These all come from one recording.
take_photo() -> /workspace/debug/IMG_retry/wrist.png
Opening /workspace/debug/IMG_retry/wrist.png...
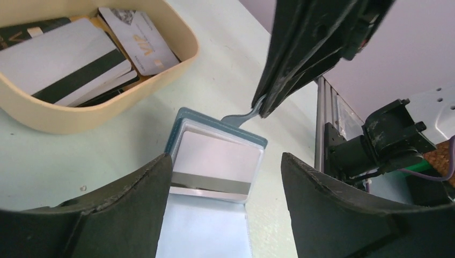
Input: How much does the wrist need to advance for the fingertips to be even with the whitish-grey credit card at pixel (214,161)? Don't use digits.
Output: three centimetres
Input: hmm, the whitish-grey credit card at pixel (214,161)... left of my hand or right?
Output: left
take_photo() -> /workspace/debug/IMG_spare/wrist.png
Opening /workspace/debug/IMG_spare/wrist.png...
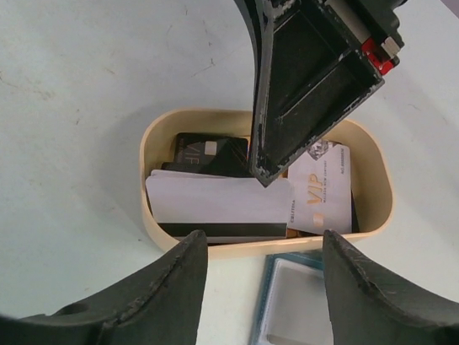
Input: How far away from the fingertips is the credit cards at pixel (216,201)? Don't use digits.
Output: nine centimetres
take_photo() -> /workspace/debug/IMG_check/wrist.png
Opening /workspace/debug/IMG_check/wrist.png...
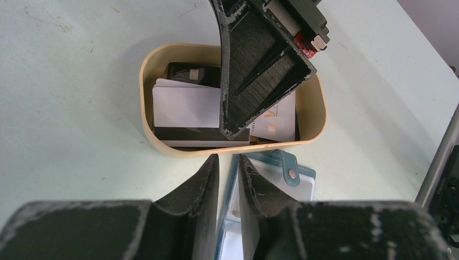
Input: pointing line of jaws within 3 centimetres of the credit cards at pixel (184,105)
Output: nope
